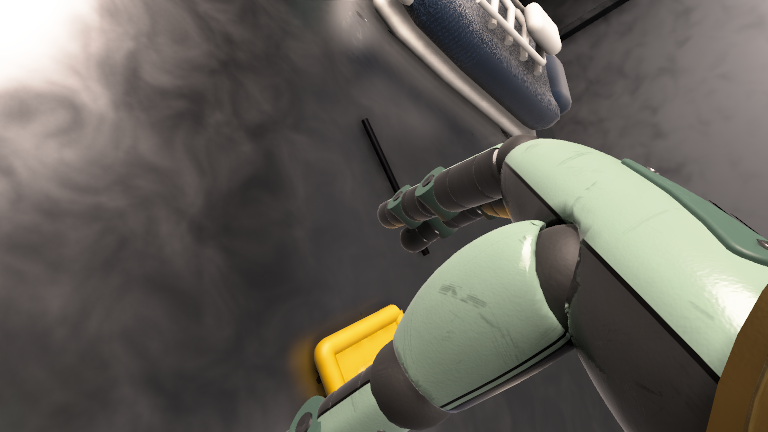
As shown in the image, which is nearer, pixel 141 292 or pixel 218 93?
pixel 141 292

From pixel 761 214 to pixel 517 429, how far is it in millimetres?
827

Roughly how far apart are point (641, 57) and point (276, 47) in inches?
42.22

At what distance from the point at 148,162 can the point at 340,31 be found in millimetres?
300

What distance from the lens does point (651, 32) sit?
1.16 meters

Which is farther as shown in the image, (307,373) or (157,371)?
(307,373)

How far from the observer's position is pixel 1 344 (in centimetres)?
22.7

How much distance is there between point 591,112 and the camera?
123.8 cm

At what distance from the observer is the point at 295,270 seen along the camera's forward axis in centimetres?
36.9

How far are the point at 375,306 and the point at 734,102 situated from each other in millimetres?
1044

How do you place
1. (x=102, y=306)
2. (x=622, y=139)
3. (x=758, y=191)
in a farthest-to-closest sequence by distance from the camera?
(x=622, y=139), (x=758, y=191), (x=102, y=306)

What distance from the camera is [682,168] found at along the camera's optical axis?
107.6 centimetres

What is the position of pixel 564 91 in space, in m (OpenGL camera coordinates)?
(0.296, 0.204, -0.755)

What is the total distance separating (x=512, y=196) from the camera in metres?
0.10

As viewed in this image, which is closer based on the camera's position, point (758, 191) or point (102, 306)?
point (102, 306)

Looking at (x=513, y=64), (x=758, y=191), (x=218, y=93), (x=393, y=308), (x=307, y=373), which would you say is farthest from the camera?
(x=758, y=191)

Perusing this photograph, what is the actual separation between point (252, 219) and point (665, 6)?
4.051ft

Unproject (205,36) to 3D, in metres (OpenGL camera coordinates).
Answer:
(-0.150, 0.150, -0.386)

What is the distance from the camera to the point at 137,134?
31.4 cm

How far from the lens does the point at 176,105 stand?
1.126ft

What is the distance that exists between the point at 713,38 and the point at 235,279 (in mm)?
1222

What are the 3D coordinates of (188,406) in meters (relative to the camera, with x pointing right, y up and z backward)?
(-0.118, -0.115, -0.278)

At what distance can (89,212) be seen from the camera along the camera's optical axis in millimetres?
276
